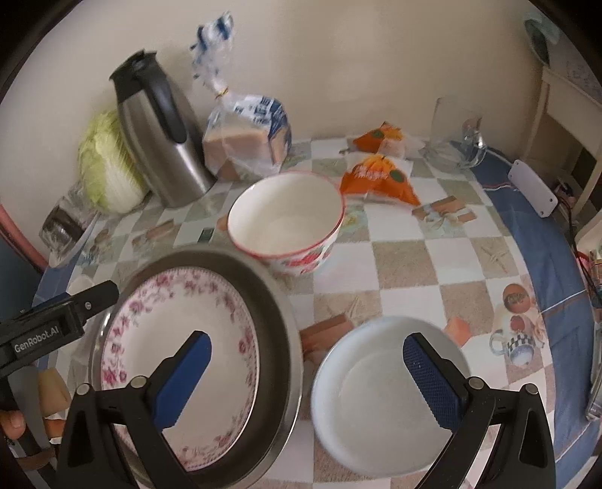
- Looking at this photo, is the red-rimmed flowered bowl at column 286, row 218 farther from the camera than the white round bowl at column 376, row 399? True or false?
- True
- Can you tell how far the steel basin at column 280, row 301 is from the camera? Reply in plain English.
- From where the picture was taken, the steel basin at column 280, row 301 is about 16.2 cm away.
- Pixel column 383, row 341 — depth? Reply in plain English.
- The range from the camera to pixel column 383, row 341 is 16.0 cm.
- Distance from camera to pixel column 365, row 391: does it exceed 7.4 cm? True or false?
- True
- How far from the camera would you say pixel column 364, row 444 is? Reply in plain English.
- The distance between the lens and pixel column 364, row 444 is 13.0 cm.
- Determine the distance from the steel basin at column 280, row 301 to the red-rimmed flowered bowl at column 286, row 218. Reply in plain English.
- The estimated distance from the red-rimmed flowered bowl at column 286, row 218 to the steel basin at column 280, row 301 is 14.0 cm.
